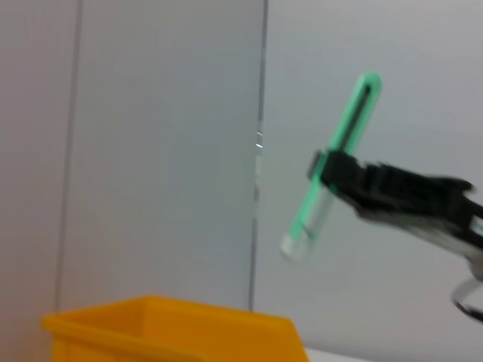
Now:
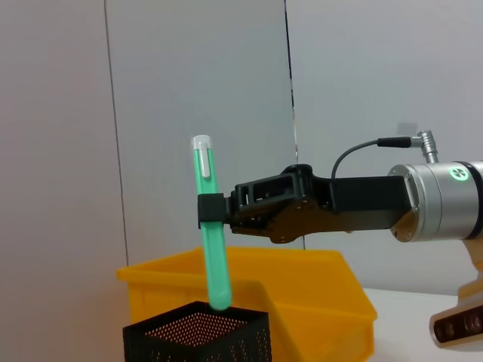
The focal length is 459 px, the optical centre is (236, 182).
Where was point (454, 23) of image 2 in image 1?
[425, 90]
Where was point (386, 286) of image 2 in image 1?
[331, 346]
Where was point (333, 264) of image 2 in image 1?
[282, 332]
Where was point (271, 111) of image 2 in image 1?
[235, 152]
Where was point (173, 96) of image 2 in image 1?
[134, 126]
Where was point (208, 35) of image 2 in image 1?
[180, 68]
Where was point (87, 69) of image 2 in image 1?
[42, 89]
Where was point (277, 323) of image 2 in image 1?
out of view
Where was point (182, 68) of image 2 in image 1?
[148, 98]
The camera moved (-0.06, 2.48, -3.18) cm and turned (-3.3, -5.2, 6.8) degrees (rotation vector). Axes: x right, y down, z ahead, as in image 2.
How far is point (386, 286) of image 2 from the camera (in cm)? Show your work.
In image 1: (331, 346)
Lens distortion: small
With the camera's turn undone = (331, 346) rotated by (3.3, 5.2, -6.8) degrees = (391, 306)
Disparity in y = 306 - 286 = 20 px
Pixels from centre = 306 - 182 = 124 px
Depth = (focal length · move down - pixels from centre · move ahead) / disparity = (459 · 2.48 - 124 · (-3.18)) / 20 = (1138.32 - (-394.32)) / 20 = 1532.64 / 20 = 76.6 cm
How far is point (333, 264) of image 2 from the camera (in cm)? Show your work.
In image 1: (282, 332)
Lens distortion: small
With the camera's turn undone = (282, 332) rotated by (3.3, 5.2, -6.8) degrees = (339, 296)
Disparity in y = 296 - 264 = 32 px
Pixels from centre = 296 - 182 = 114 px
Depth = (focal length · move down - pixels from centre · move ahead) / disparity = (459 · 2.48 - 114 · (-3.18)) / 32 = (1138.32 - (-362.52)) / 32 = 1500.84 / 32 = 46.9 cm
